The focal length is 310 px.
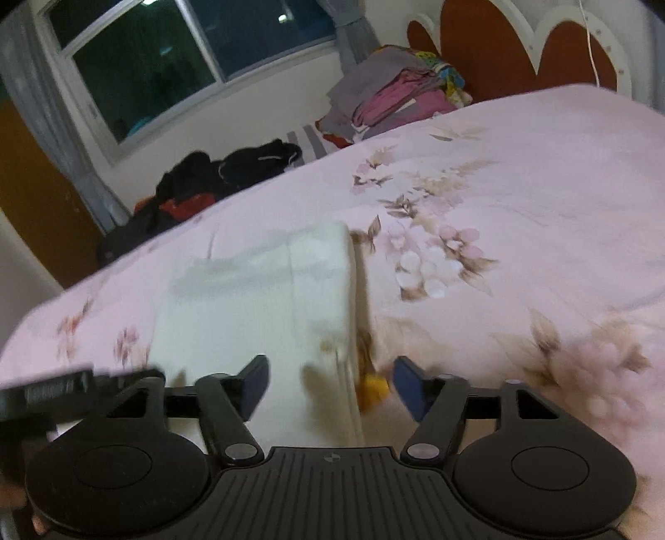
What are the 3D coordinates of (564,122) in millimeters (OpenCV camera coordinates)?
(385, -273, 350)

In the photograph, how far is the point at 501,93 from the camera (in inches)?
36.59

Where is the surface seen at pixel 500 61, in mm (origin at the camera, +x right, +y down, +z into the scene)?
(655, -880, 832)

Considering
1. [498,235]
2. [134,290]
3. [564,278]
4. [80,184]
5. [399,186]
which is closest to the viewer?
[564,278]

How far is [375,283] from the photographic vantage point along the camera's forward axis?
0.916 feet

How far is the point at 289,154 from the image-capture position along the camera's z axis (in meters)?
1.29

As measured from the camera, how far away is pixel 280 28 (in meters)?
1.35

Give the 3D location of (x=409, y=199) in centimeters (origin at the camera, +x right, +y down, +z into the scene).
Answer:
(8.9, -10.2, 34.1)

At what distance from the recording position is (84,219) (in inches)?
66.91

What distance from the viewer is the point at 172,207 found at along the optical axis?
3.968ft

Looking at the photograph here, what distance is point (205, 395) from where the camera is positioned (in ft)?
0.27

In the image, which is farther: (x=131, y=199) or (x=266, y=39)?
(x=131, y=199)

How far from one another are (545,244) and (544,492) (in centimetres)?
25.8

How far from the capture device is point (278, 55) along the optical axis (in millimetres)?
1472

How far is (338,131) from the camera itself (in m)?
1.36

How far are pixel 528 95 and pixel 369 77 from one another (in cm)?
100.0

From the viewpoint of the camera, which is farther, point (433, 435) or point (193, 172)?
point (193, 172)

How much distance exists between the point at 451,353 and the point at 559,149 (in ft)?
1.14

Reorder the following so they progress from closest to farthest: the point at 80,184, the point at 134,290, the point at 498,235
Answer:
the point at 498,235
the point at 134,290
the point at 80,184

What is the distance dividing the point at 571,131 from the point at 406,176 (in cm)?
30.0

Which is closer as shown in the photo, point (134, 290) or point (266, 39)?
point (134, 290)

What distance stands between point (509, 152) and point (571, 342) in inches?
11.33

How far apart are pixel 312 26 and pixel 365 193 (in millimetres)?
1773
